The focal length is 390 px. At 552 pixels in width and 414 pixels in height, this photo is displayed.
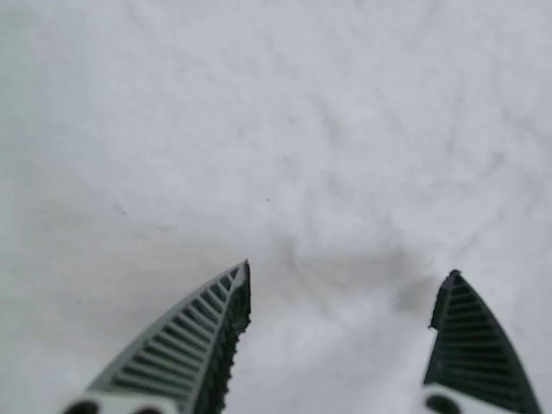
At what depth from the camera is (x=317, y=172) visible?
0.118m

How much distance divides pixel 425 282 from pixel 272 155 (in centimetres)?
6.5

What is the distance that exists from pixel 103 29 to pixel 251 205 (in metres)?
0.064

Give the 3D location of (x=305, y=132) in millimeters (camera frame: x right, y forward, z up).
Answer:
(11, 115, 20)

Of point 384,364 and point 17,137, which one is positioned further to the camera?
point 384,364

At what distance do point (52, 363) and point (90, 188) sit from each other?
0.233ft

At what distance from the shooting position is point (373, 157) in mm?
116

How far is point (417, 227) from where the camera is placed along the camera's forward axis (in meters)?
0.122

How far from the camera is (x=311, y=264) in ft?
0.417

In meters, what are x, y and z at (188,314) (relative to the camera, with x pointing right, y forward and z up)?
(-0.019, 0.095, -0.027)

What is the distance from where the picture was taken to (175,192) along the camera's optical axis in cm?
12.1

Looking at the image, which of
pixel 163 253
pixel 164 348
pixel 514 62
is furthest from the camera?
pixel 163 253

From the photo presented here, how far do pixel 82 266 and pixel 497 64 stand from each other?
0.139 m

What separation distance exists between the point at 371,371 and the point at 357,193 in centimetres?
6.7

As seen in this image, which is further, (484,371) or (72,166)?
(72,166)

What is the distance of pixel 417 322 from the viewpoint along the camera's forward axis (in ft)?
0.434

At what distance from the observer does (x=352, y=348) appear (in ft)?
0.449

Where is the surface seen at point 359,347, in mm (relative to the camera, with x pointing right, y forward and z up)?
(32, 137, -50)

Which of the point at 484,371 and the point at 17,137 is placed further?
the point at 17,137

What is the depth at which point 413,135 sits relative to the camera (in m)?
0.114

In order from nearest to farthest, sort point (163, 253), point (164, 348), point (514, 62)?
point (164, 348) < point (514, 62) < point (163, 253)

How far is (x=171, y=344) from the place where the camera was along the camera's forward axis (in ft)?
0.284
